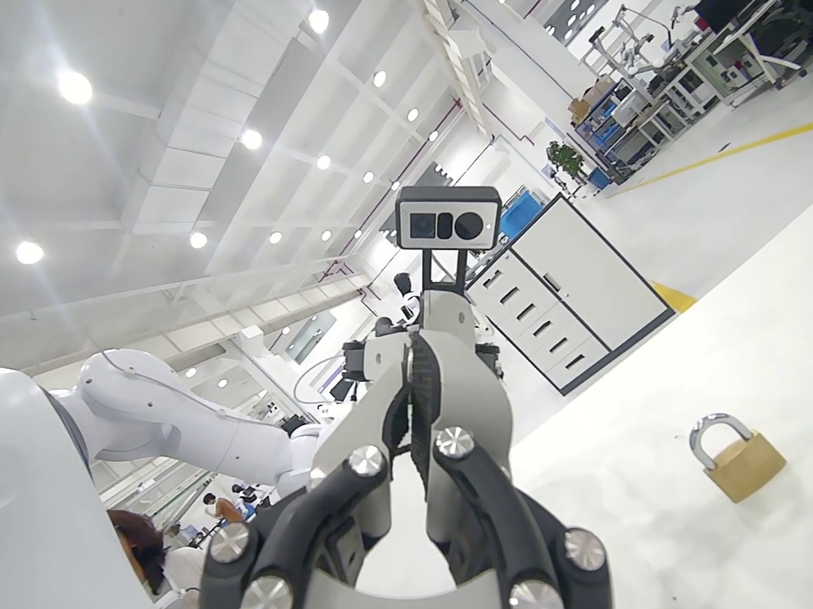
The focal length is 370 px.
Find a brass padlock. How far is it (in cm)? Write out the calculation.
Pixel: (750, 460)
Opposite edges: (709, 476), (753, 431)
Apparent span = √((753 - 709)² + (476 - 431)²) = 63 px
Actual span ≈ 4.1 cm
Depth = focal length × actual span / apparent span = 370 × 4.1 / 63 = 24.1 cm
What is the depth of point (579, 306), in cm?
200.8
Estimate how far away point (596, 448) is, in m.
0.40
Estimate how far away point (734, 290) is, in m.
0.41
